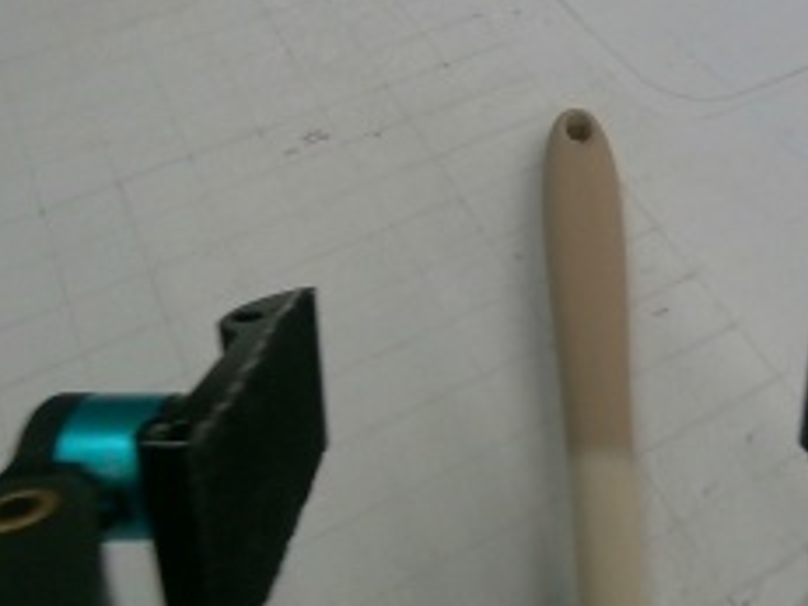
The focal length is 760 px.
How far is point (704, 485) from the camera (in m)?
0.191
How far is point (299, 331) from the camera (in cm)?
9.5
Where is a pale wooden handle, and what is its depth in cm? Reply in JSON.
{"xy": [582, 187], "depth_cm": 23.3}
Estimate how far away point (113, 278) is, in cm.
22.5
